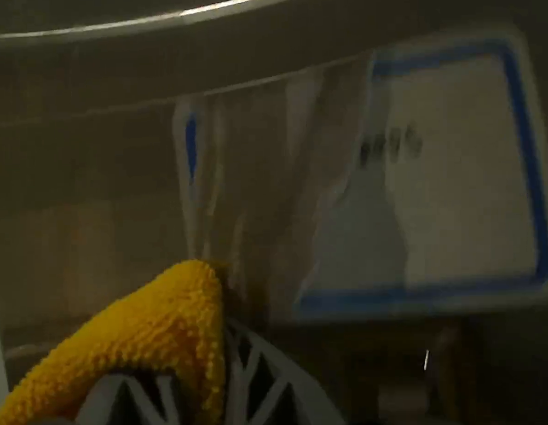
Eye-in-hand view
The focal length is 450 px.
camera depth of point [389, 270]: 0.09m
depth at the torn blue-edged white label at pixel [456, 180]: 0.09m
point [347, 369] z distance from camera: 0.10m
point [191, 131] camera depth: 0.11m
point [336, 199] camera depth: 0.10m
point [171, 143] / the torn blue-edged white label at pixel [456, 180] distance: 0.06m
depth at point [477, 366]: 0.09m
